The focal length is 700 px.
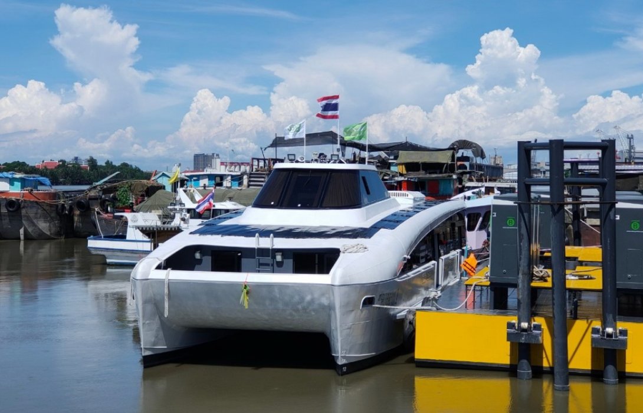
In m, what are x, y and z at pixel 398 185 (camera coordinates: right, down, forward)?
(3.67, -1.00, 33.28)

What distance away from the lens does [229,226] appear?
1299 centimetres

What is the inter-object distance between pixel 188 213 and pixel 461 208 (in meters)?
15.2

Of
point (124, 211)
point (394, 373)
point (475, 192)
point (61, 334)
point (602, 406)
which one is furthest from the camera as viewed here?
point (124, 211)

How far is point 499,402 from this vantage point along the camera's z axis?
9625 mm

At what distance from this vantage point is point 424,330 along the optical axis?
10953 mm

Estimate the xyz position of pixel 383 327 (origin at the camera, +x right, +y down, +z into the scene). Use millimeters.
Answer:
(997, 1941, 11188)

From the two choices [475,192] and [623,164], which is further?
[623,164]

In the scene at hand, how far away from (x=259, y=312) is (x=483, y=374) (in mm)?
3568

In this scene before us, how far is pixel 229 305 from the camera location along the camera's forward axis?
1054 cm

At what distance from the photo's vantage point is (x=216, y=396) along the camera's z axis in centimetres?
1007

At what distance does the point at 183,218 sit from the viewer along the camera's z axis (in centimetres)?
2786

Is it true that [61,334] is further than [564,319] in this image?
Yes

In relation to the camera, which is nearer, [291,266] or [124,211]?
[291,266]

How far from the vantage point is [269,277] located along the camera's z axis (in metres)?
10.2

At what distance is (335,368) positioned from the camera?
10992 millimetres

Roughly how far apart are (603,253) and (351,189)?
5.25 m

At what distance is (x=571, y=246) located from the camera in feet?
47.0

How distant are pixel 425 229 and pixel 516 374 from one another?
3812 millimetres

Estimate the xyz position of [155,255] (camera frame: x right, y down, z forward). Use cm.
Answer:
(-267, 79, 1121)

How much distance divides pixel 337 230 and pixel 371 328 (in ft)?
7.44

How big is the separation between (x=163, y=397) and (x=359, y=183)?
5920 mm

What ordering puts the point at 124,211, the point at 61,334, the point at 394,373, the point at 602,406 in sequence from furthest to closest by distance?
the point at 124,211 > the point at 61,334 > the point at 394,373 > the point at 602,406
